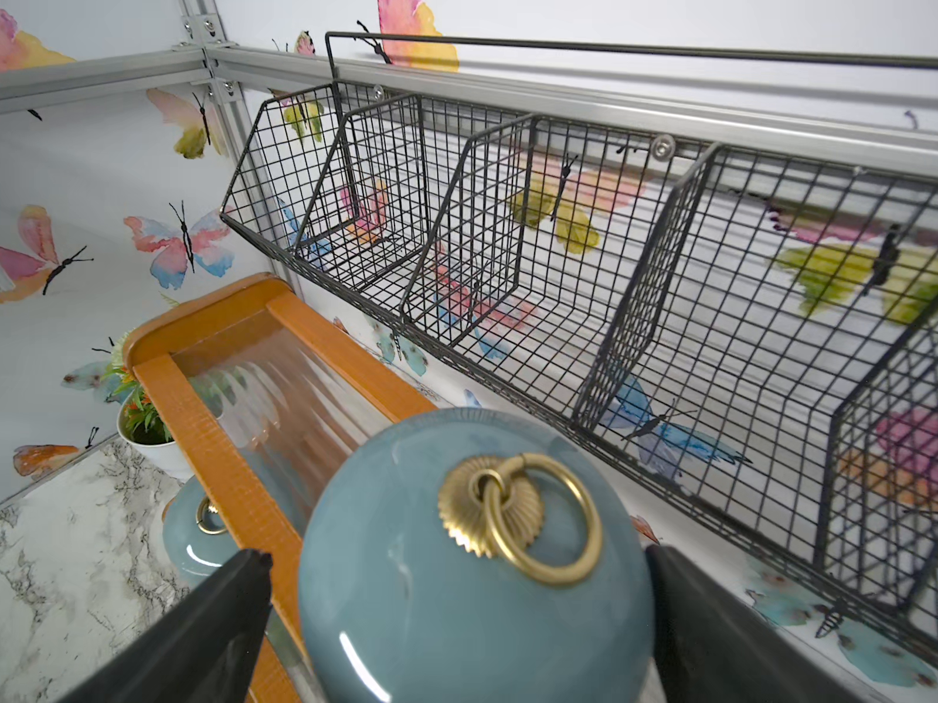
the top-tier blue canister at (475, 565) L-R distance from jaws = right by 5 mm
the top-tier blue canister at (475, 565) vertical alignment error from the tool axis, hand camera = up by 22 mm
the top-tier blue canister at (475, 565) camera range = 72 mm
